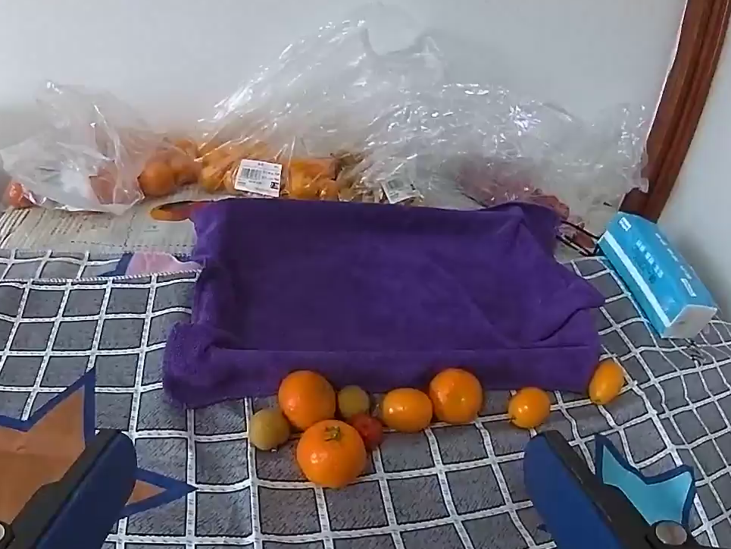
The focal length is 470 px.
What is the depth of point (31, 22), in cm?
42.1
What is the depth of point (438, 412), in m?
0.318
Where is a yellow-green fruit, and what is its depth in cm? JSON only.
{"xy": [270, 429], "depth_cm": 28.7}
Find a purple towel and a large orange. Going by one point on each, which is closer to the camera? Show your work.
Purple towel: pixel (370, 296), depth ~ 41.5 cm
Large orange: pixel (307, 398), depth ~ 29.4 cm
Depths: 29.4 < 41.5
Closer: large orange
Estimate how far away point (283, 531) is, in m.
0.250
